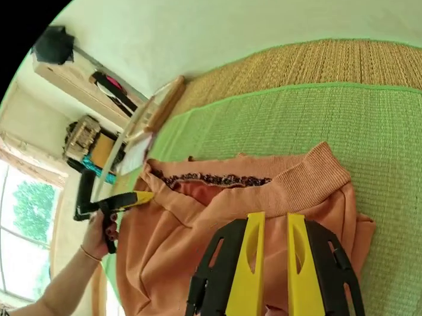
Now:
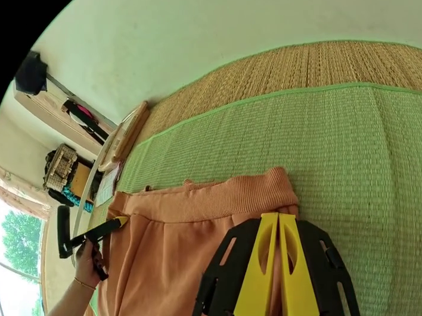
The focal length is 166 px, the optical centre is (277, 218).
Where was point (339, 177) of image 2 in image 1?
[393, 170]
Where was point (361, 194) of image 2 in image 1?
[411, 188]
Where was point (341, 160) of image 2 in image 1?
[395, 156]
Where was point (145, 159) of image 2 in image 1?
[184, 130]
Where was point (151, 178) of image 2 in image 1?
[193, 149]
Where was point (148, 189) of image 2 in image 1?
[190, 159]
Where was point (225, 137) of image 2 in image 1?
[280, 118]
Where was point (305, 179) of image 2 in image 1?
[363, 167]
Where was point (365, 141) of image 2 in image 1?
[415, 143]
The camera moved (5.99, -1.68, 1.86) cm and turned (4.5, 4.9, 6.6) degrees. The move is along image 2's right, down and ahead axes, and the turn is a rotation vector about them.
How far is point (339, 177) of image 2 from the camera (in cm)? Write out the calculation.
In image 1: (393, 170)
Lens distortion: too large to triangulate
Estimated depth ≈ 19.1 cm
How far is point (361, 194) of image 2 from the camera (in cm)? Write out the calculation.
In image 1: (411, 188)
Lens distortion: too large to triangulate
Estimated depth ≈ 17.5 cm
